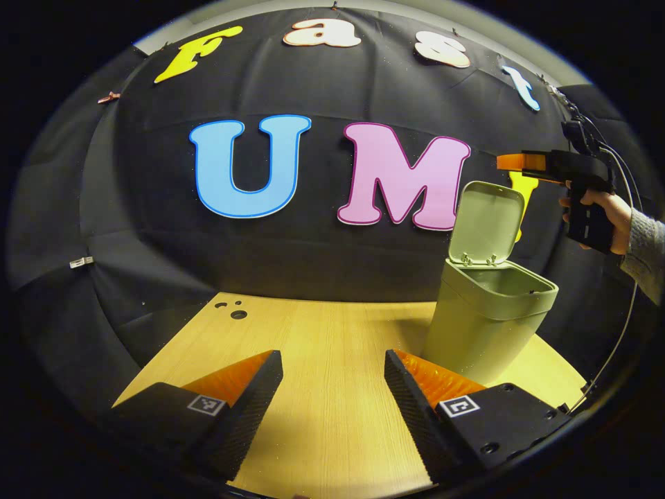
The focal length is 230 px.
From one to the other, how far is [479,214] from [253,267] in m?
0.608

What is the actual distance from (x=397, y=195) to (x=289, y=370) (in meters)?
0.541

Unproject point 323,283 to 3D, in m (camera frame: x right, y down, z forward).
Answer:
(-0.026, 0.116, 0.653)

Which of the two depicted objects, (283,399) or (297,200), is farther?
(297,200)

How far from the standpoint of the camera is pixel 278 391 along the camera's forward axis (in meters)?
0.342

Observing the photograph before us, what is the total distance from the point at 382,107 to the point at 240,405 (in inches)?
25.38

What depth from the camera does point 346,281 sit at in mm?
653

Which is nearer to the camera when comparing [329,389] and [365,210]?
[329,389]

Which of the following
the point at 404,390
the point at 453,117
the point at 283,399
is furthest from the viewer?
the point at 453,117

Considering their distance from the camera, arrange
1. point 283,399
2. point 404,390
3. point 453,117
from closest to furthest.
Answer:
point 404,390
point 283,399
point 453,117

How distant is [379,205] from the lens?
549 millimetres

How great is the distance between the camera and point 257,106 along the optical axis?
16.48 inches

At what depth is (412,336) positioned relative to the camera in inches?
21.43

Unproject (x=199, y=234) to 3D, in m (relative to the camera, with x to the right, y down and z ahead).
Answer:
(-0.369, -0.050, 0.538)

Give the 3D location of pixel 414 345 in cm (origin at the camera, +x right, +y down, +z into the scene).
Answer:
(21.8, 28.5, 50.6)

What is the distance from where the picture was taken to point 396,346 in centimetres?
50.2

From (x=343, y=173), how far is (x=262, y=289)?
0.460 m

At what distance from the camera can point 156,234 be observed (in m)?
0.508

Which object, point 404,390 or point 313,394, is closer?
point 404,390

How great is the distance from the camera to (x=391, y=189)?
0.530m

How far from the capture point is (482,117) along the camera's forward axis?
45.9cm

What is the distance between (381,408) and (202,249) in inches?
24.94

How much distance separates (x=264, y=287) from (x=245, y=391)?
608 millimetres
